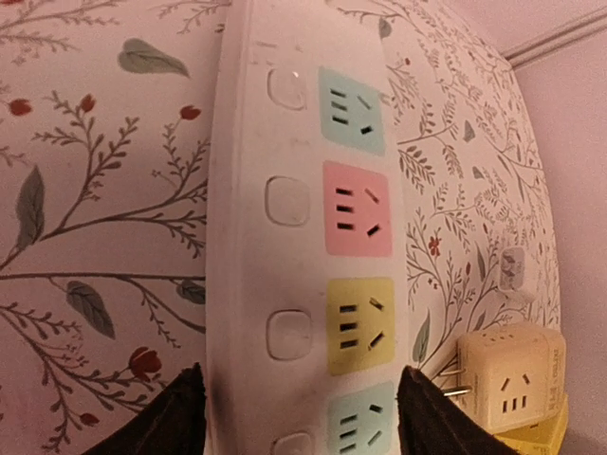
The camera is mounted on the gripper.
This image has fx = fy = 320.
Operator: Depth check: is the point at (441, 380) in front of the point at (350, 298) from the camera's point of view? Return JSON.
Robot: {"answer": false}
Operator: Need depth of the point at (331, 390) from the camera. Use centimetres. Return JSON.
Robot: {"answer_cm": 10.0}
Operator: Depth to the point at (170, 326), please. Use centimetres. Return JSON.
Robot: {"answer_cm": 10.4}
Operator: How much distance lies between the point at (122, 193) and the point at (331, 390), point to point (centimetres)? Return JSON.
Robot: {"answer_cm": 9.9}
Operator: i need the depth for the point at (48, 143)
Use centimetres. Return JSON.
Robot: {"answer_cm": 8.9}
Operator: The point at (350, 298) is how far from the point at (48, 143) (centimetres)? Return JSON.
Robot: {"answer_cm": 12.2}
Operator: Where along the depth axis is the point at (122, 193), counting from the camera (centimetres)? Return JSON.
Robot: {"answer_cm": 10.2}
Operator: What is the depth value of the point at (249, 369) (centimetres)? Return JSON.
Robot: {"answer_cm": 8.8}
